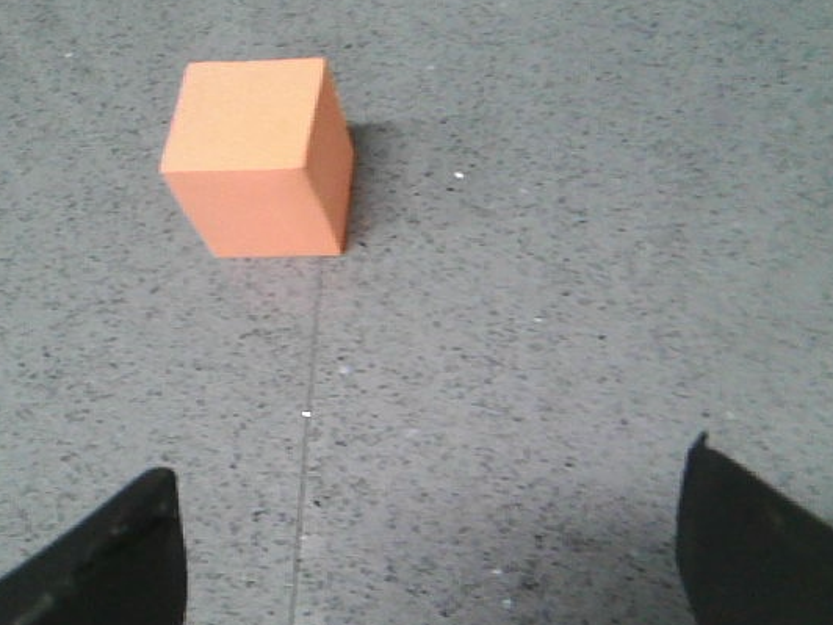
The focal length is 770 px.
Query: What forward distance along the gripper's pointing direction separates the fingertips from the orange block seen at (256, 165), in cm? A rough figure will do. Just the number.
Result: 20
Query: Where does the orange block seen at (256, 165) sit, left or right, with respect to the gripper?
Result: left
